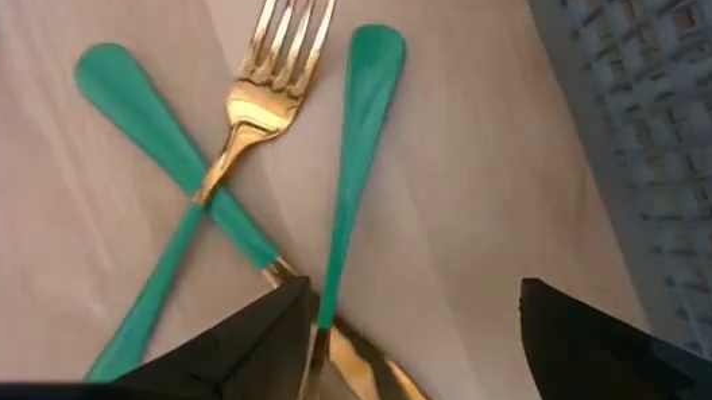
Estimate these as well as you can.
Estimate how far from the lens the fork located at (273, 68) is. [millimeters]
Looks like 160 millimeters.
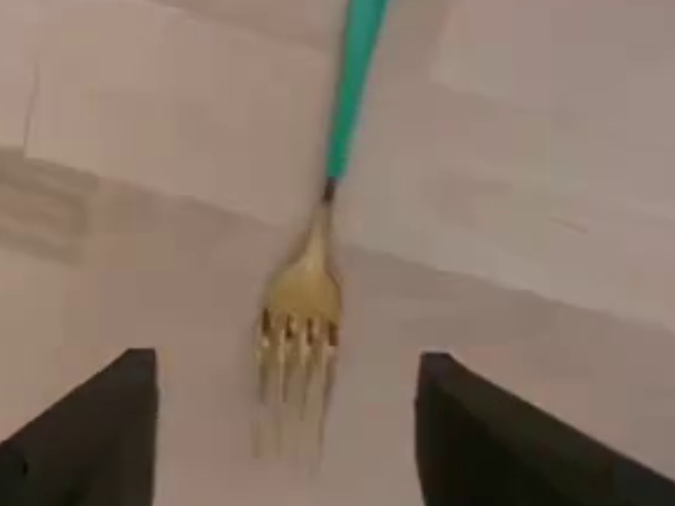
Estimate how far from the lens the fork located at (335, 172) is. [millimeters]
Looks like 209 millimeters.
